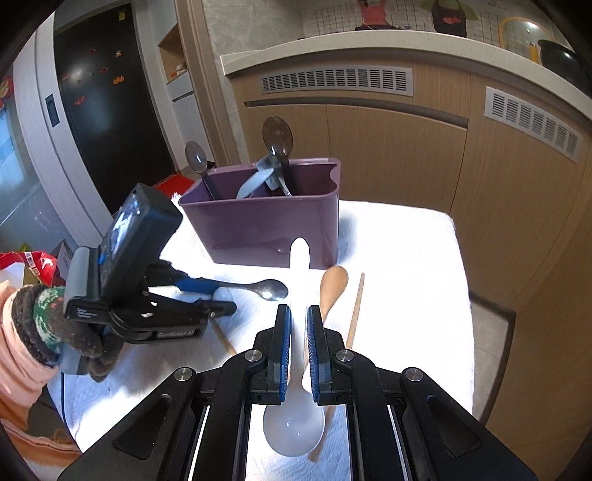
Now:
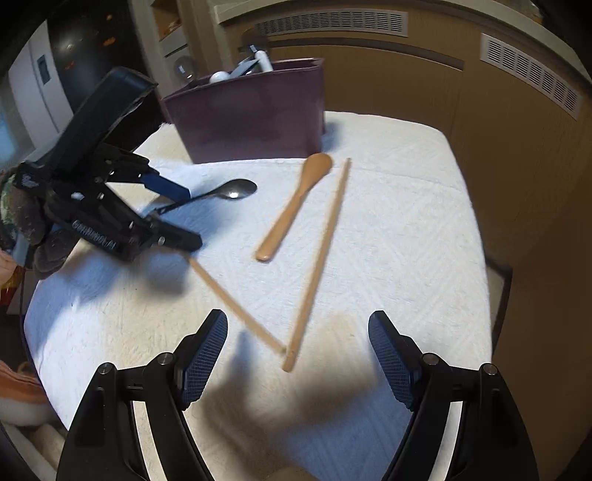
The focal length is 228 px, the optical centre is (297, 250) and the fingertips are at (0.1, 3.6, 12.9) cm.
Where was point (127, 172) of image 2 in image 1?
[158, 278]
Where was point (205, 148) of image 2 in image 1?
[224, 251]
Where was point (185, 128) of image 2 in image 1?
[204, 233]
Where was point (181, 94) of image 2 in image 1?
[200, 204]
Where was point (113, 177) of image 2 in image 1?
[148, 284]
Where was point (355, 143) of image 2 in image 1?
[368, 242]
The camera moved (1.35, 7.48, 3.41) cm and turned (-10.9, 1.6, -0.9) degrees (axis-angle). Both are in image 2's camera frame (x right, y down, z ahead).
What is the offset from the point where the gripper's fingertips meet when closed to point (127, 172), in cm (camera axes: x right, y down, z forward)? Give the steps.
Match in image 1: (158, 278)
Lens distortion: too large to triangulate
Estimated depth ≈ 17.0 cm
Right of the camera ≈ -16.9 cm
Down from the camera ≈ -7.8 cm
From the fingertips = (right, down, depth) − fingertips = (-16.9, -7.8, 17.0) − (0.1, 3.6, 12.9) = (-17.0, -11.4, 4.1) cm
Would closing now pinch that exact spot? no
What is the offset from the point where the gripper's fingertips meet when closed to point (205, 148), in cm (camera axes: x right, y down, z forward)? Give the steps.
Match in image 1: (224, 251)
Lens distortion: too large to triangulate
Estimated depth ≈ 24.9 cm
Right of the camera ≈ -11.5 cm
Down from the camera ≈ -12.9 cm
From the fingertips = (right, down, depth) − fingertips = (-11.5, -12.9, 24.9) − (0.1, 3.6, 12.9) = (-11.6, -16.5, 12.0) cm
Would closing now pinch that exact spot? no
